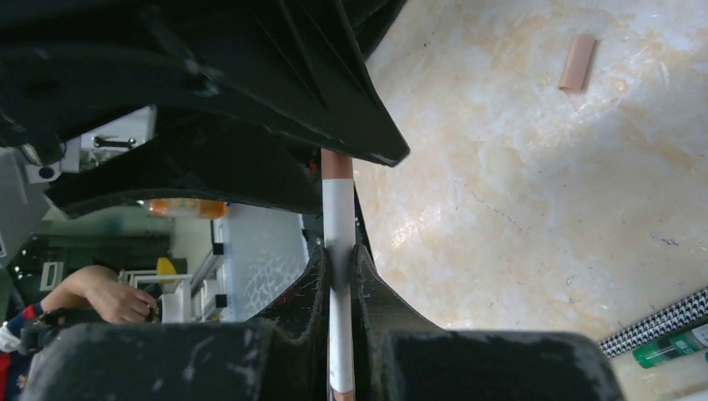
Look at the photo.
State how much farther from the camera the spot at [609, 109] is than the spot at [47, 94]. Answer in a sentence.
I'd say 0.117 meters.
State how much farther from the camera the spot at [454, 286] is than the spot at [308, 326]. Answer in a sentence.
I'd say 0.210 meters.
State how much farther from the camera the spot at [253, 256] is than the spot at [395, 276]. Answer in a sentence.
I'd say 0.308 meters.
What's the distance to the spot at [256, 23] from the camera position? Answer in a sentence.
The camera is 0.111 meters from the spot at [256, 23].
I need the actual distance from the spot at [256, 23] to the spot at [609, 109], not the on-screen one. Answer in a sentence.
That's roughly 0.194 meters.
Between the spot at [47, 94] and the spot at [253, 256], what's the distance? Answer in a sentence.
The distance is about 0.592 meters.
